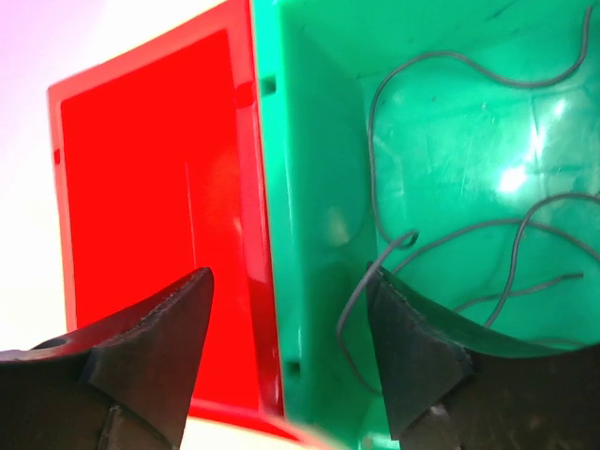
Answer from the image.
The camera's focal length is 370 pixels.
please estimate depth for pixel 427,386

0.080 m.

I'd like the distance from the camera to the green bin at 319,142.

0.131 m.

For this image, determine the depth of pixel 342,24.

0.128 m.

Which is closer: pixel 29,272, pixel 188,52?

Pixel 188,52.

Relative to pixel 452,358, how far back does pixel 173,31 sit?

0.073 m.

